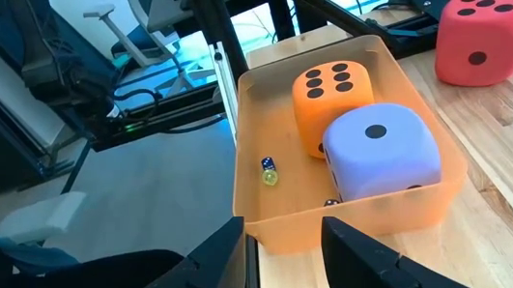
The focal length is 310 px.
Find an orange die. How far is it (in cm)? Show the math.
Location: (332, 92)
Edges: (298, 131), (359, 63)
Apparent size = sqrt((359 - 298)**2 + (131 - 63)**2) = 91 px
Physical size ~ 9.5 cm
Distance = focal length * physical size / apparent size = 310 * 9.5 / 91 = 32.4 cm
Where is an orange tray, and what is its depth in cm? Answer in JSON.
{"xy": [357, 215], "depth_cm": 25.2}
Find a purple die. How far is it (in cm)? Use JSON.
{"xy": [381, 149], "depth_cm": 24.4}
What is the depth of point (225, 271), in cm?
6.7
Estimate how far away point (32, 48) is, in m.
0.414
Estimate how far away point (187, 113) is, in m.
0.501
